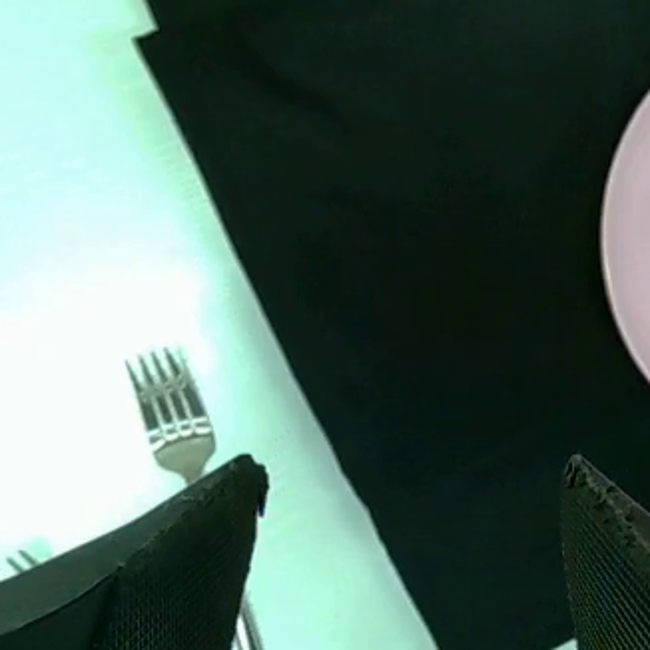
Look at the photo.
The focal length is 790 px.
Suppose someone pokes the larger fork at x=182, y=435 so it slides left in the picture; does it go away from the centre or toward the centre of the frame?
Away from the centre
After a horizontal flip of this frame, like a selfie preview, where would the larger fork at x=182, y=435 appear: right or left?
Right
